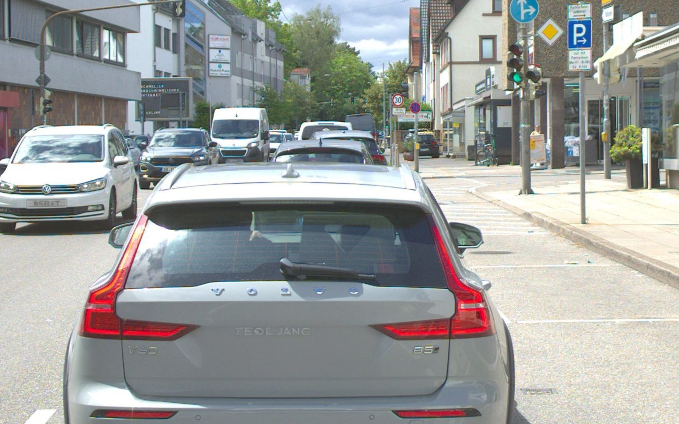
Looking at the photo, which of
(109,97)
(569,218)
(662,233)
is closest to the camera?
(662,233)

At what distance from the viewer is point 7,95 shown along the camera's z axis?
205ft

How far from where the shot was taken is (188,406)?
232 inches

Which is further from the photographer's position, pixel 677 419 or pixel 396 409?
pixel 677 419

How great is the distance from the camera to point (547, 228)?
24833 millimetres

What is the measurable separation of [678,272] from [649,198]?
12878mm

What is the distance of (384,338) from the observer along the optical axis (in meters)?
5.88

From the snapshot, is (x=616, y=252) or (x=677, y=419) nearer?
(x=677, y=419)

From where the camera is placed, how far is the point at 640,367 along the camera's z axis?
11.1 metres

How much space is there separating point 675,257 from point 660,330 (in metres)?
5.25

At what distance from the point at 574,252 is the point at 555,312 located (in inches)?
252

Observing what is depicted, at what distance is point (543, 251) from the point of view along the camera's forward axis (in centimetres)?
2079

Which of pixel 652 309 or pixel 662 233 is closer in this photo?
pixel 652 309

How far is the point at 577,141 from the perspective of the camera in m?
50.8

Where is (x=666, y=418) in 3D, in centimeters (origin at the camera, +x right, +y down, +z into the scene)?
(187, 118, 920)

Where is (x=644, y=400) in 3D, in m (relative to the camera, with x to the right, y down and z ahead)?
(1.87, 1.15, 9.85)

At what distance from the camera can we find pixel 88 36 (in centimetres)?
7573

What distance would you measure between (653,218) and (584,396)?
15.1 meters

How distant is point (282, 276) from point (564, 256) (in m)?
12.4

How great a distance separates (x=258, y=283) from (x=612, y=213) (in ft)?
67.1

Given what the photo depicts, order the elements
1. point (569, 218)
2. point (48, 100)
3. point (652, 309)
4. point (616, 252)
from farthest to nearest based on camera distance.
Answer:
1. point (48, 100)
2. point (569, 218)
3. point (616, 252)
4. point (652, 309)

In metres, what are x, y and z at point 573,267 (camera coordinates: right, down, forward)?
(2.71, 0.64, 18.61)

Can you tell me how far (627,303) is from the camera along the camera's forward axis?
1498 cm
